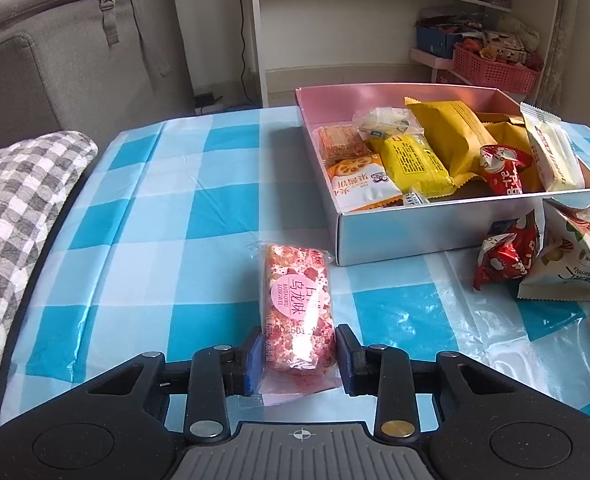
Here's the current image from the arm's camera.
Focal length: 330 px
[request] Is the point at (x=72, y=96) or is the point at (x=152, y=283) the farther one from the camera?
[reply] the point at (x=72, y=96)
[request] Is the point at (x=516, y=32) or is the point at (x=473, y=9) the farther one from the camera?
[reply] the point at (x=473, y=9)
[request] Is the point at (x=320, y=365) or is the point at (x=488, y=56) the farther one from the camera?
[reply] the point at (x=488, y=56)
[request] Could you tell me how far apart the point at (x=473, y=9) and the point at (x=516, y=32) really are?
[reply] about 24.7 cm
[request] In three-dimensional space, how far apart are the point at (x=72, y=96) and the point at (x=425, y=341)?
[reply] about 45.9 cm
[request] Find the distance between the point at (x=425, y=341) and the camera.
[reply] about 16.8 cm
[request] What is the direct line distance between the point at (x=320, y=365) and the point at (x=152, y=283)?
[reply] about 13.0 cm
